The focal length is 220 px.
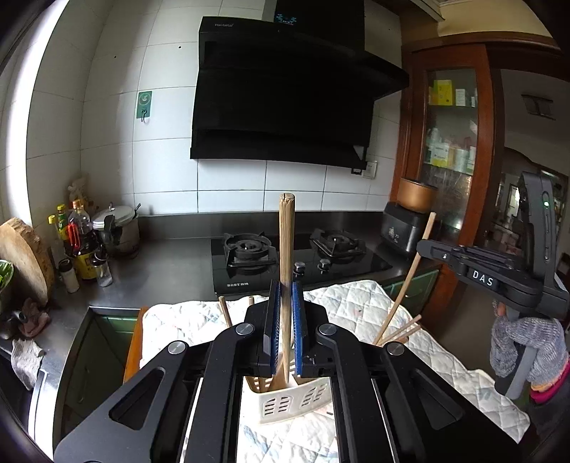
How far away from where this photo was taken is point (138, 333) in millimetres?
416

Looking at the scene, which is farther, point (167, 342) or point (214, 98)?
point (214, 98)

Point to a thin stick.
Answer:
(410, 278)

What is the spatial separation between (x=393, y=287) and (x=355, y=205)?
0.602 meters

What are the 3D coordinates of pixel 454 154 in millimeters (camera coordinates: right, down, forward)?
(945, -431, 927)

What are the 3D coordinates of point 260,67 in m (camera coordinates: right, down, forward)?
(-0.113, -0.689, 0.738)

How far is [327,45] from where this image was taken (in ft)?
1.898

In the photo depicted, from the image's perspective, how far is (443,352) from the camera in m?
0.409

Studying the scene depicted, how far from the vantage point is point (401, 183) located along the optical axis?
3.294 feet

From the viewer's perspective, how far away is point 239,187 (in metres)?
1.037

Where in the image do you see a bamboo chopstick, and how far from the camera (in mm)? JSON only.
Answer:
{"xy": [286, 242], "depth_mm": 111}

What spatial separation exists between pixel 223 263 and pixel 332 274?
0.422 meters

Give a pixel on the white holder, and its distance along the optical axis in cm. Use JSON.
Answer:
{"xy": [285, 399], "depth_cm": 24.4}

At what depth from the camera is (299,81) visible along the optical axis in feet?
2.719

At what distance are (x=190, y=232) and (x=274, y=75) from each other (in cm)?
82.8

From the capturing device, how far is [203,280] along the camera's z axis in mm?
704

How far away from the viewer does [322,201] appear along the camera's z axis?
47.86 inches

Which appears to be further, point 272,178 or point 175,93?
point 272,178

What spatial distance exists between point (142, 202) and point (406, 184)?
1.298 m

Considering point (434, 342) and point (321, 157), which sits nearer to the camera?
point (434, 342)
